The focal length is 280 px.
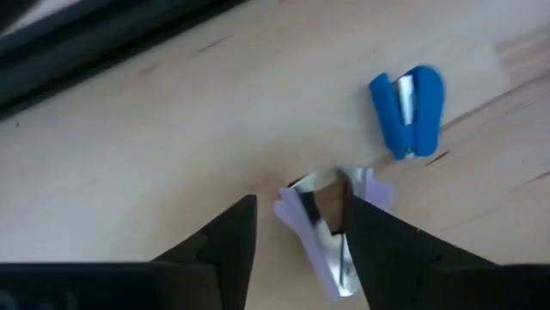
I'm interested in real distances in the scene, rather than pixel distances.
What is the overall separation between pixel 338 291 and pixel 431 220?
57 millimetres

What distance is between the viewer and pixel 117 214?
0.125m

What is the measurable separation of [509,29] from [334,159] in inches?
4.28

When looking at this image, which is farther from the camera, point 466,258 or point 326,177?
point 326,177

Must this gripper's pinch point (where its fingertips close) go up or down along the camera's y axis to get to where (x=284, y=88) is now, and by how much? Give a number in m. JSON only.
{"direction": "up", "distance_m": 0.051}

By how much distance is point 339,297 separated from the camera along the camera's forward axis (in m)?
0.121

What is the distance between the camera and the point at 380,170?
0.432ft

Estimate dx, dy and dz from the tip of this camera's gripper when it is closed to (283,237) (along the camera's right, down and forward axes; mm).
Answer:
(-7, 17, 19)

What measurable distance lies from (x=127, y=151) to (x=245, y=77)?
6.3cm

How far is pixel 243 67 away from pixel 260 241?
81mm

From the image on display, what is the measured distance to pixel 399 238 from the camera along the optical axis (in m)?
0.070

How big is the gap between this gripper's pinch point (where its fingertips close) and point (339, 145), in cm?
3.8

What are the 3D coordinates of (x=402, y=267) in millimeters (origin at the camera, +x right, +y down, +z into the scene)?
(30, 26, 66)

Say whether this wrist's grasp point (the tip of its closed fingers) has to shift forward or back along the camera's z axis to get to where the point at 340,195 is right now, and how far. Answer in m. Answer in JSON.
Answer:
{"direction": "forward", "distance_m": 0.021}

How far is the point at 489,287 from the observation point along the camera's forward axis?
0.140 ft

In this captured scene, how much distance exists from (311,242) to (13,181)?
13.5 centimetres

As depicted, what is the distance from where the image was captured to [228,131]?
128mm

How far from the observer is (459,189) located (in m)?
0.133

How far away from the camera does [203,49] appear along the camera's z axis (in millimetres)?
128

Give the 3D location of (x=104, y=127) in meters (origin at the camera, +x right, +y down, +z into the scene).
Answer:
(-0.078, -0.014, 0.125)

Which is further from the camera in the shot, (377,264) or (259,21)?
(259,21)

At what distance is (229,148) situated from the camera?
5.04 inches

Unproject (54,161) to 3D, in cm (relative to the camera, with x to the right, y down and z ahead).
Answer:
(-10.0, 0.2, 12.4)

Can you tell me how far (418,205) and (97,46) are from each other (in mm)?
158

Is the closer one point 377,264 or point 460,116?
point 377,264
